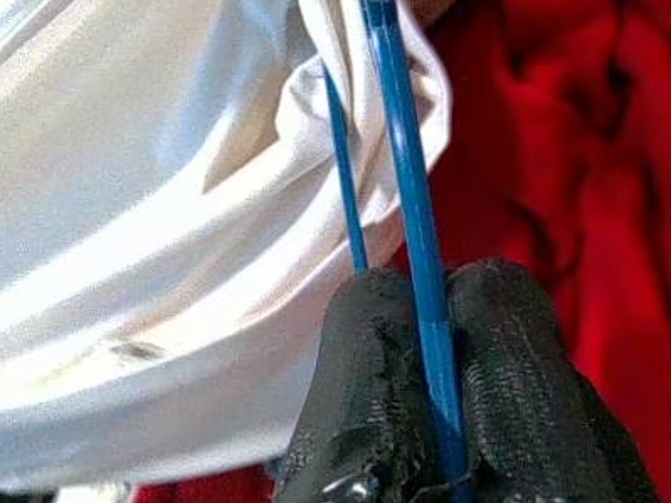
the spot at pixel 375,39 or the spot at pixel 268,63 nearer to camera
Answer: The closer one is the spot at pixel 375,39.
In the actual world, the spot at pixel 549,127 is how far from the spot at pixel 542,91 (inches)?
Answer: I'd say 0.4 in.
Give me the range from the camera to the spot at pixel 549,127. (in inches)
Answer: 7.0 in or so.
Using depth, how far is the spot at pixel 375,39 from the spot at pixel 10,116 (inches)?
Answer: Close to 5.9 in.
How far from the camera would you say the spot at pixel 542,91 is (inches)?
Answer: It's roughly 7.1 in from the lens.
